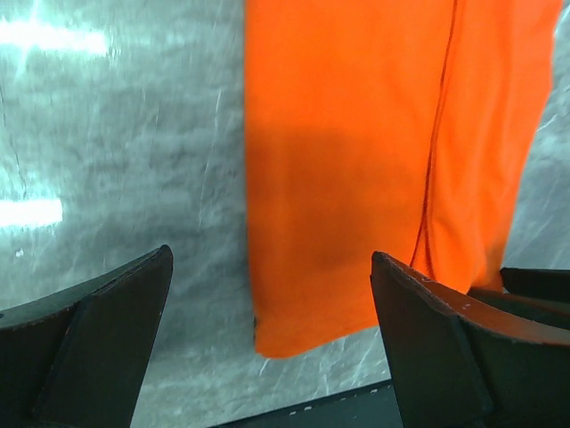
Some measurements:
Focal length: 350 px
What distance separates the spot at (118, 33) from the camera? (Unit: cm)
about 13.6 centimeters
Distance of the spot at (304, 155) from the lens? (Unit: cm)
about 17.7 centimeters
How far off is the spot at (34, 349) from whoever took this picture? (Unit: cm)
about 6.9 centimeters
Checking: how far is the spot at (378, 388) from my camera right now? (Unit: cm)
about 25.1 centimeters
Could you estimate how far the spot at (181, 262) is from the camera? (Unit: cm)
about 17.1 centimeters
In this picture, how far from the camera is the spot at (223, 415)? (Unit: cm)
about 20.5 centimeters
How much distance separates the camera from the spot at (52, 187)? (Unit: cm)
about 14.2 centimeters
